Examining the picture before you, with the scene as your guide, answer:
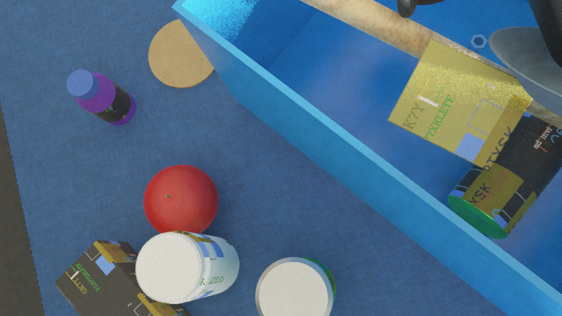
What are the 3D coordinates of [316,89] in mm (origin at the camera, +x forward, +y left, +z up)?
(563, -41, 80)

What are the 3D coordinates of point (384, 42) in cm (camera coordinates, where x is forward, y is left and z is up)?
(56.4, -12.1, 13.5)

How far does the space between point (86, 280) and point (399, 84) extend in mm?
395

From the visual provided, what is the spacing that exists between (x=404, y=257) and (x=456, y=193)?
9.2cm

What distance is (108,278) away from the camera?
1.575 feet

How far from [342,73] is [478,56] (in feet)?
0.605

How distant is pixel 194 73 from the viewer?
588 millimetres

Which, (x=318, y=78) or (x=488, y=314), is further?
(x=318, y=78)

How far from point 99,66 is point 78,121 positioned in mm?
75

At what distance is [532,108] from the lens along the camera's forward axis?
42.3 centimetres

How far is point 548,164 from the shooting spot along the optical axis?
45.3 centimetres

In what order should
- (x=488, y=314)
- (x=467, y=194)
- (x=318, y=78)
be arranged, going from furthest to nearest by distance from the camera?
(x=318, y=78) → (x=488, y=314) → (x=467, y=194)

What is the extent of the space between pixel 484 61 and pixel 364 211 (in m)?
0.204

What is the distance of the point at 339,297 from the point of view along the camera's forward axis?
1.691 feet

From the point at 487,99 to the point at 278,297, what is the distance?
0.229 meters

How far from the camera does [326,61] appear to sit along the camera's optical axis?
1.866 ft

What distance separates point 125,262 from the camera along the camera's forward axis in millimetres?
503

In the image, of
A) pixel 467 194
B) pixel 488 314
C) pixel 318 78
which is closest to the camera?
pixel 467 194

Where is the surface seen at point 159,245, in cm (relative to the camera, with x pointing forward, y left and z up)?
(40.8, 10.3, -7.4)

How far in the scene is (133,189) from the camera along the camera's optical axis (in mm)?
572

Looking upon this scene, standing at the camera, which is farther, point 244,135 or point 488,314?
point 244,135

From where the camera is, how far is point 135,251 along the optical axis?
21.76 inches
